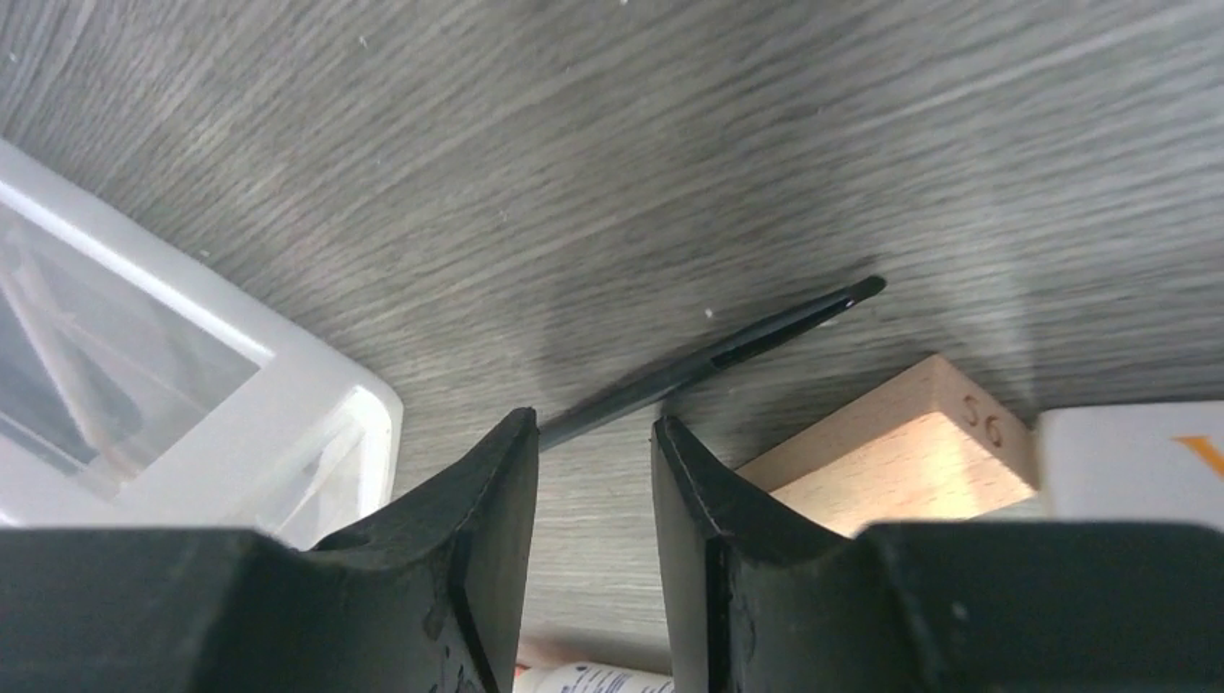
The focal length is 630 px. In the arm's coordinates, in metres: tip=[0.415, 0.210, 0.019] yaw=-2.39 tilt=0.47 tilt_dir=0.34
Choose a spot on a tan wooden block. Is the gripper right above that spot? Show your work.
Tan wooden block: at (920, 454)
Where the gripper would land: (600, 416)
Offset right in the image ≈ 0.065 m
Offset up in the image ≈ 0.028 m (measured parallel to the ground, though from here the point appears below the landing spot)
Image right, in the arm's axes = (cos(yaw), sin(yaw)) = (cos(-2.39), sin(-2.39)) = (-0.731, -0.683)
Image up, in the arm's axes = (-sin(yaw), cos(yaw)) = (0.683, -0.731)
Move = offset right × image right + offset up × image up = 0.065 × (-0.731, -0.683) + 0.028 × (0.683, -0.731) = (-0.028, -0.065) m
Target = tip + move = (0.415, 0.210) + (-0.028, -0.065) = (0.387, 0.145) m
Distance to move = √((-0.028)² + (-0.065)²) = 0.071 m
Lined up (within 0.02 m)? 0.071 ≥ 0.02, so no
